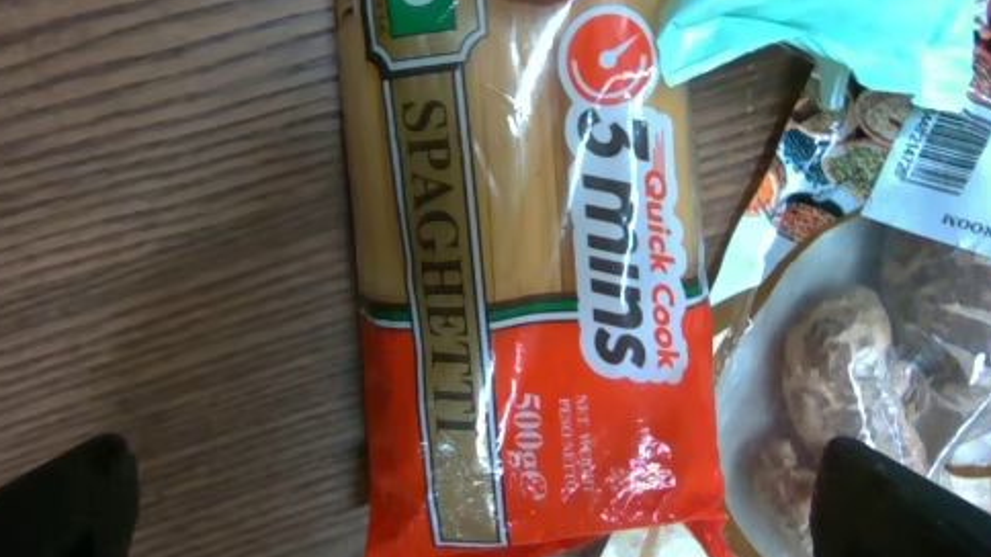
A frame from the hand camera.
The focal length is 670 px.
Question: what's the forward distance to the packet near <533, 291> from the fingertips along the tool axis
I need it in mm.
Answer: 45mm

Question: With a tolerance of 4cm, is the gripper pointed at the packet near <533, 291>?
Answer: Yep

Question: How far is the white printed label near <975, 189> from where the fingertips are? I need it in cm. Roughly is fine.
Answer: 14cm

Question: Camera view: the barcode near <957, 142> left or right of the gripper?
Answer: Right

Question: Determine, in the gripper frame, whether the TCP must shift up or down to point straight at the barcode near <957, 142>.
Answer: Up

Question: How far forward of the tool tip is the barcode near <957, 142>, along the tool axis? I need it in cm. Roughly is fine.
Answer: 8cm

